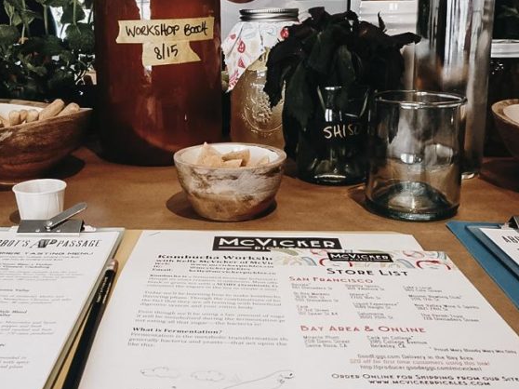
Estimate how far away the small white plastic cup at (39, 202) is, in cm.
65.7
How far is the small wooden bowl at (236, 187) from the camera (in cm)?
65.9
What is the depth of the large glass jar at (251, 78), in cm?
90.7
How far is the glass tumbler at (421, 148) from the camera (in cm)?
66.7
